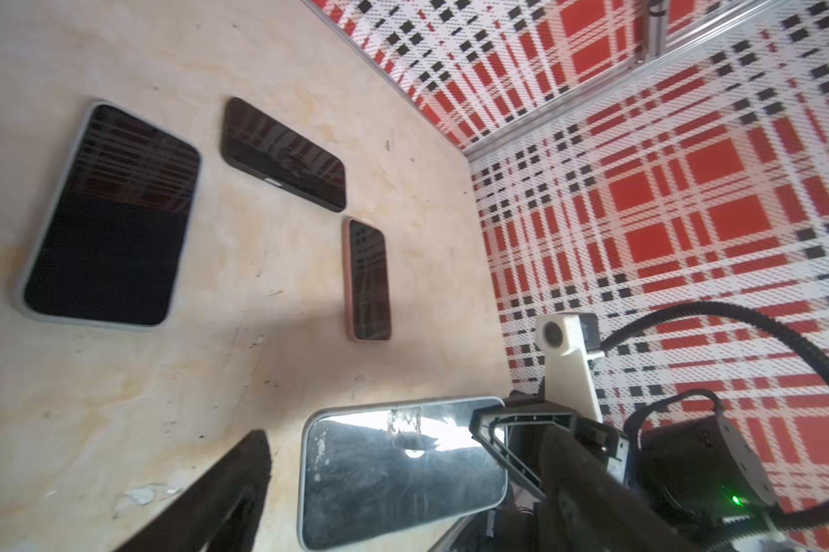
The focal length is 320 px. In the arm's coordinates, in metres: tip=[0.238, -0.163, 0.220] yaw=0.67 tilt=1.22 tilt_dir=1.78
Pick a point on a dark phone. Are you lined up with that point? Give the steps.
Dark phone: pixel (369, 326)
Where the gripper would land if lowered vertically: (154, 463)
Gap right in the picture: about 0.178 m
Gap up in the picture: about 0.137 m
Picture right, in the arm's axes = (cos(yaw), sin(yaw)) = (cos(0.67), sin(0.67)) = (0.784, 0.621)
Picture up, in the arm's axes = (-sin(yaw), cos(yaw)) = (-0.621, 0.784)
Move = gap right * picture right + gap up * picture up = 0.178 * (0.784, 0.621) + 0.137 * (-0.621, 0.784) = (0.054, 0.218) m
Goal = tip + move = (0.238, -0.163) + (0.054, 0.218) = (0.292, 0.055) m
Length of the move = sqrt(0.054^2 + 0.218^2) = 0.225 m
Lined up (within 0.02 m)? 0.225 >= 0.02, so no
